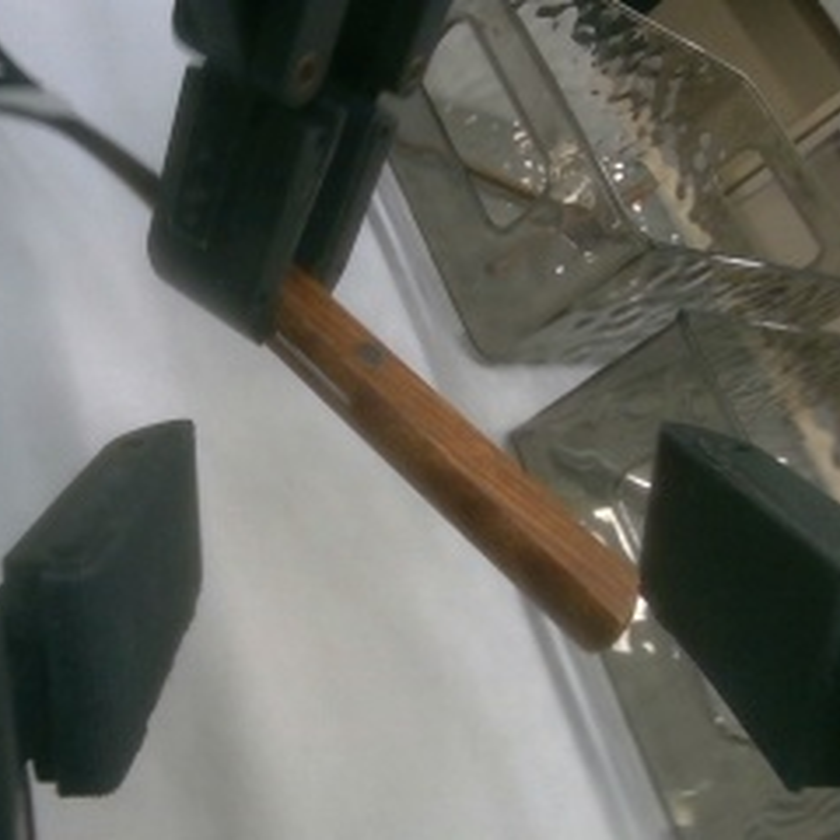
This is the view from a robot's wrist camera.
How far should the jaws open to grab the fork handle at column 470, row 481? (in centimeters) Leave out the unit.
1.4

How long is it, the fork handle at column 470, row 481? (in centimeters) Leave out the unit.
7.6

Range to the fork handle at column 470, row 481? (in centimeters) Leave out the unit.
12.5

